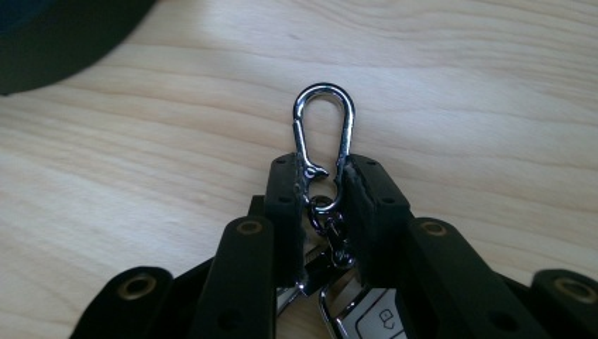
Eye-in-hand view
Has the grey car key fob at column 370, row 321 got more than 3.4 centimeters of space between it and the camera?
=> yes
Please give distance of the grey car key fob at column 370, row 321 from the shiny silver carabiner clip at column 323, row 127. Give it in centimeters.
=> 6.4
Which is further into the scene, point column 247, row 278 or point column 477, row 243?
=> point column 477, row 243
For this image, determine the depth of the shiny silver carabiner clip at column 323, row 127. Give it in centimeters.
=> 11.1
